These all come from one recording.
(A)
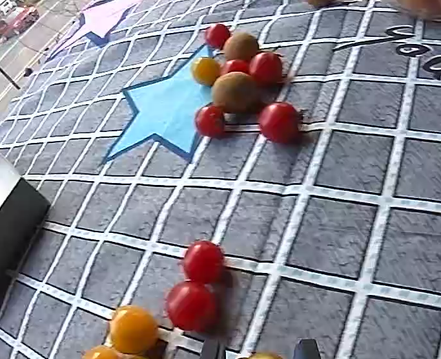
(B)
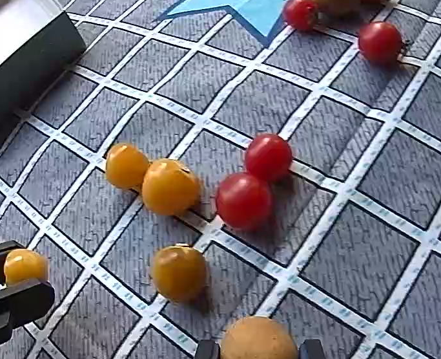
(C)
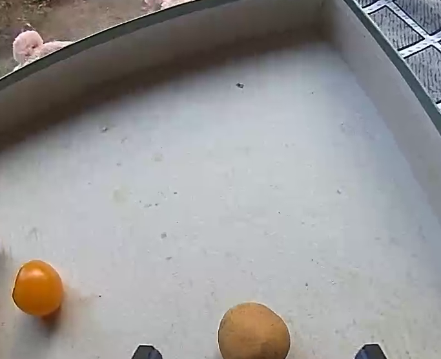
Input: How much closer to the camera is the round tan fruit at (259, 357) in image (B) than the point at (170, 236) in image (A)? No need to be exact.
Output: 11 cm
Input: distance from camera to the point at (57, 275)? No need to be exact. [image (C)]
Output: approx. 15 cm
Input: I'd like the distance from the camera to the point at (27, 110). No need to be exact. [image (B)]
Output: approx. 24 cm
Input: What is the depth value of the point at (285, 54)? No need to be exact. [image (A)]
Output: approx. 27 cm
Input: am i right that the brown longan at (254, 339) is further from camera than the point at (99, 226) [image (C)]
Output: nope
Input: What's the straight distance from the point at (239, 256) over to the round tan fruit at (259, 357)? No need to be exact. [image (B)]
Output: approx. 6 cm
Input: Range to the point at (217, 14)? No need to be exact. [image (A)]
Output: approx. 35 cm
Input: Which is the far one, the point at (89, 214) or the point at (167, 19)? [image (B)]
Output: the point at (167, 19)
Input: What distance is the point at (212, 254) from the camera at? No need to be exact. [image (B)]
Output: approx. 16 cm
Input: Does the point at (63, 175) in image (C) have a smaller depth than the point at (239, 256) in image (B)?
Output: nope
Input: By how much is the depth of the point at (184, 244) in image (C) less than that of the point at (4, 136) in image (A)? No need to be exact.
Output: 28 cm
